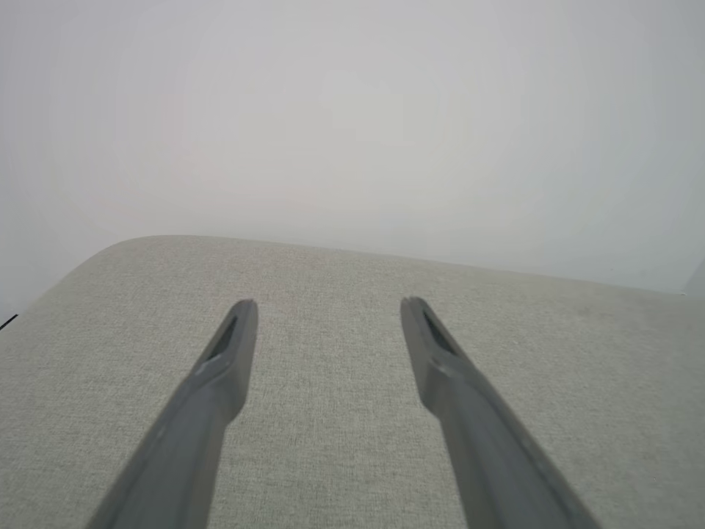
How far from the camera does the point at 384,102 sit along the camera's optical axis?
0.53m

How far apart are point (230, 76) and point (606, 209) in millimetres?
665

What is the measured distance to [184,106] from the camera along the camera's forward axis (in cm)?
51.1

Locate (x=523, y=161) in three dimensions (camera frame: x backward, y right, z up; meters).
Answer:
(-0.591, 0.276, 0.168)

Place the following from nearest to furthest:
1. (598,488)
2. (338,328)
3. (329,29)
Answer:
(598,488)
(338,328)
(329,29)

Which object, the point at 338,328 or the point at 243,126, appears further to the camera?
the point at 243,126

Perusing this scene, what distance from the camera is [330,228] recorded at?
623 millimetres

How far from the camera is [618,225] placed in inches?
26.39

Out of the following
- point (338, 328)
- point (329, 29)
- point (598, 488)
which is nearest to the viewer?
point (598, 488)

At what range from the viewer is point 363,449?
0.23 meters

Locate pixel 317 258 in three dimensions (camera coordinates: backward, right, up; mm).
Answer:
(-413, -42, 8)

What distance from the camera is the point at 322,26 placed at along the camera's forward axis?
466 mm

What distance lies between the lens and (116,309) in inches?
12.00

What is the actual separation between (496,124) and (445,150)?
0.08 metres

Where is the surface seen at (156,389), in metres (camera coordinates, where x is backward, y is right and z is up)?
(-0.241, -0.136, -0.087)

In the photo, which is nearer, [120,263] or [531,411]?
[531,411]

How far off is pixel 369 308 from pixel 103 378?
0.718 feet

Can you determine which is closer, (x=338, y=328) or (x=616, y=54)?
(x=338, y=328)

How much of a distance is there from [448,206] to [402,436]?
1.499 feet

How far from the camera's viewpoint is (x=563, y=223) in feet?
2.15

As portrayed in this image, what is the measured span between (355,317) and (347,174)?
318 millimetres

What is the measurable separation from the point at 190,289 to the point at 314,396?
0.17m

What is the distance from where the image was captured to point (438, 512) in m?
0.20
